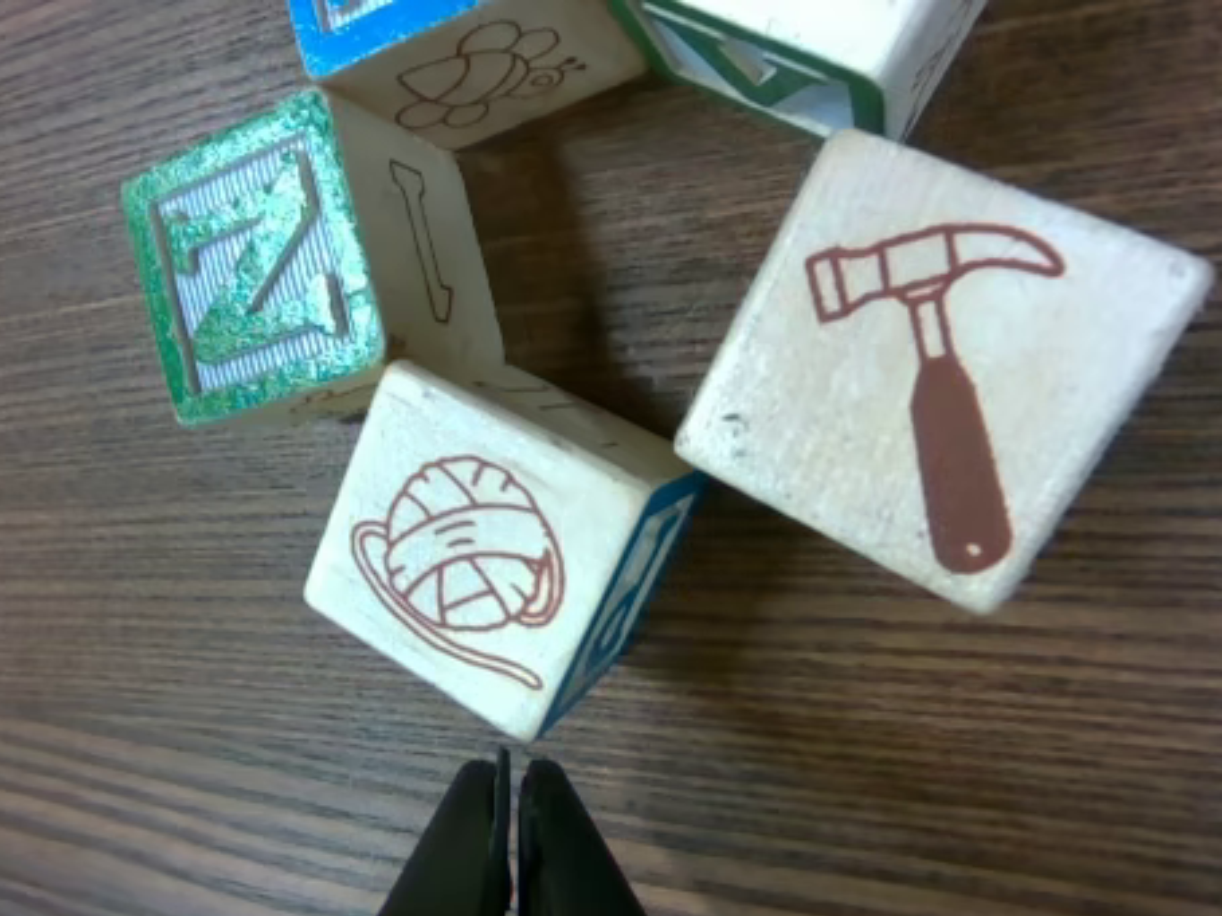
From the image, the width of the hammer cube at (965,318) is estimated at 1.1 inches.
